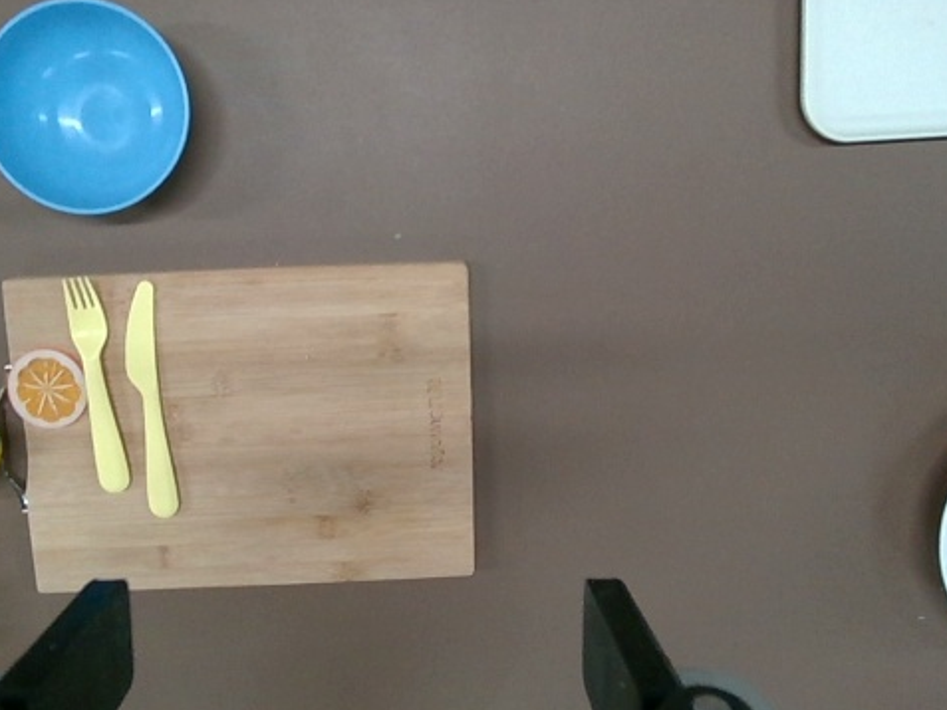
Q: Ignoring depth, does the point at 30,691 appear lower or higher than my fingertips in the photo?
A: Lower
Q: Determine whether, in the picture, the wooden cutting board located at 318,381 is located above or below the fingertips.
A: Above
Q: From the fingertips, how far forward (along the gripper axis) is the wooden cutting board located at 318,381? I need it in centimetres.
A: Roughly 39.1 centimetres
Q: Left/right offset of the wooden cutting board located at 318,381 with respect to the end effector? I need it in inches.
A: 2.1 inches to the left
